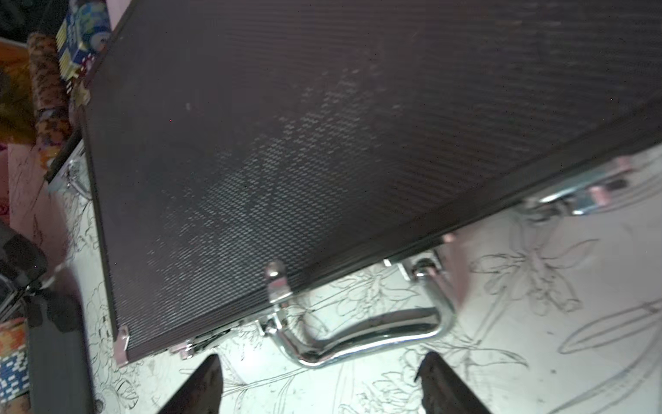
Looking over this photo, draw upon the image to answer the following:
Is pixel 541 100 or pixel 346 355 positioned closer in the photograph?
pixel 541 100

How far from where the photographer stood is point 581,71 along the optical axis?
75 millimetres

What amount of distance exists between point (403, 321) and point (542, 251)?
0.071 meters

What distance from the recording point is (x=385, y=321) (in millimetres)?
161

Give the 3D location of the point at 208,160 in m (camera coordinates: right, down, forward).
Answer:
(-0.064, -0.023, 0.149)

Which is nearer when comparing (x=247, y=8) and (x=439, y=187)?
(x=439, y=187)

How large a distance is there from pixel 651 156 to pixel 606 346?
6.9cm

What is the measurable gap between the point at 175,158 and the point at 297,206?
3.58 inches

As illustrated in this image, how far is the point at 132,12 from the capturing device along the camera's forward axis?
0.632 ft

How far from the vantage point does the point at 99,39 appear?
278 millimetres

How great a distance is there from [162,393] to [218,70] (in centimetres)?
27.3

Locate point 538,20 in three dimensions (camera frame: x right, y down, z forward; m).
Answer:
(0.055, -0.046, 0.080)

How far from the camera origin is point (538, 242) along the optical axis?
0.128 m

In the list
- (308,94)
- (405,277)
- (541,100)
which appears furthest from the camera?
(405,277)

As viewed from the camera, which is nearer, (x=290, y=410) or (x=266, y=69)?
(x=266, y=69)

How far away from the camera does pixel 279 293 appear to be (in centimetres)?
11.8

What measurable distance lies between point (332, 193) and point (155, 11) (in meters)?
0.171

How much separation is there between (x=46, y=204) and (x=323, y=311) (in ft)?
1.668

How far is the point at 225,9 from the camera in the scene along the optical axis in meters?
0.145

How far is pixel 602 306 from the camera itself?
0.117m

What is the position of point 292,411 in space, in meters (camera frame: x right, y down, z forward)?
(-0.026, 0.124, 0.190)

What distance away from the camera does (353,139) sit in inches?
4.20

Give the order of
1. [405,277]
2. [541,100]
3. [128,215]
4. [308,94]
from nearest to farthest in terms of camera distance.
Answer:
[541,100] → [308,94] → [405,277] → [128,215]
